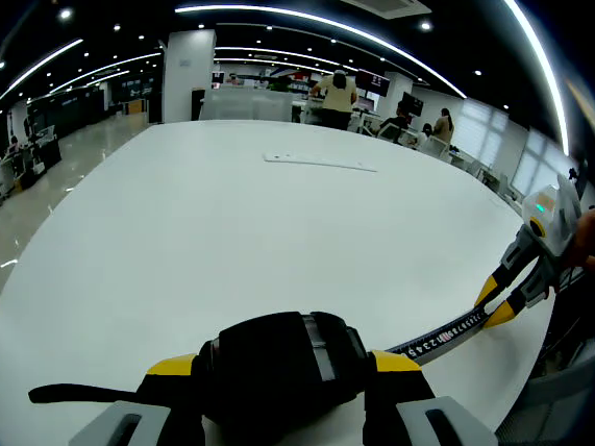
Query: Quick one: depth of the chunky black tape measure case at 278,393? Answer in inches. Answer in JSON.
Result: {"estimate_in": 2.4}
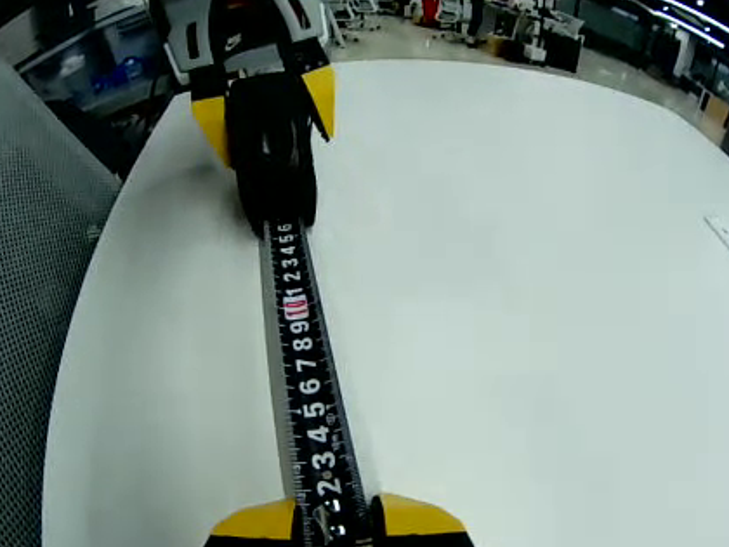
Query: Quick one: depth of the black tape measure case at 268,141? Answer in inches. Answer in JSON.
Result: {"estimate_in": 7.2}
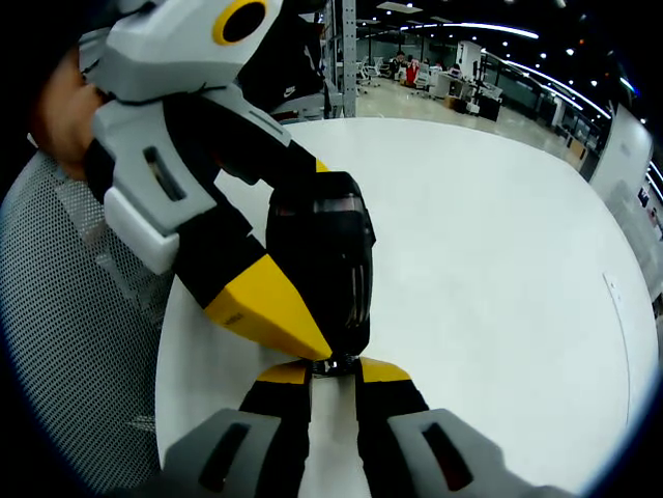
Query: Quick one: depth of point 435,110? Answer in inches. Answer in JSON.
Result: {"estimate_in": 108.4}
